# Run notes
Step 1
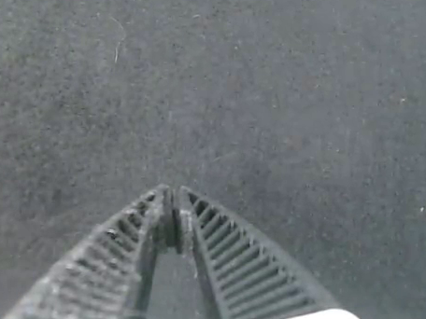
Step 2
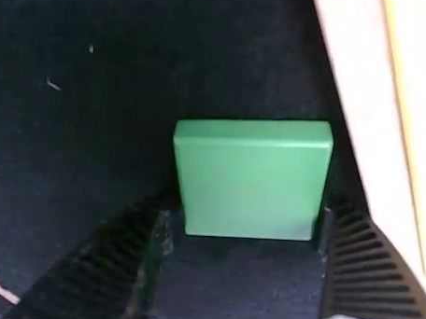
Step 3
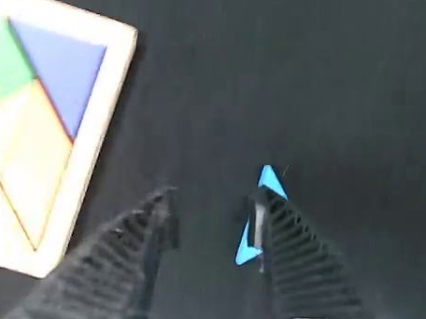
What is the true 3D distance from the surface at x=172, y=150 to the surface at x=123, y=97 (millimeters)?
34 mm
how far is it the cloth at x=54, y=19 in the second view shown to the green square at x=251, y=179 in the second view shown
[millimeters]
57 mm
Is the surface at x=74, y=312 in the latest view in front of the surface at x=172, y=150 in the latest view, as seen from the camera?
yep
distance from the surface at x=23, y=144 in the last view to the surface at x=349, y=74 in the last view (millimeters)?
157 mm
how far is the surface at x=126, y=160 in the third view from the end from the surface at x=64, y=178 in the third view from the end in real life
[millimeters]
25 mm
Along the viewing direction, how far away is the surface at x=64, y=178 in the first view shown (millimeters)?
166 mm
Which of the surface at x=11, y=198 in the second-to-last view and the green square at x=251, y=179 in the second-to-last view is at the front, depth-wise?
the green square at x=251, y=179 in the second-to-last view
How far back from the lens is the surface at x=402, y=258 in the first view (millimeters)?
173 mm
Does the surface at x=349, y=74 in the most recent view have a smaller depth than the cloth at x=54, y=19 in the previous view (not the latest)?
nope
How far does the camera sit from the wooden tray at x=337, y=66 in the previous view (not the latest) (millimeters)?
81 mm
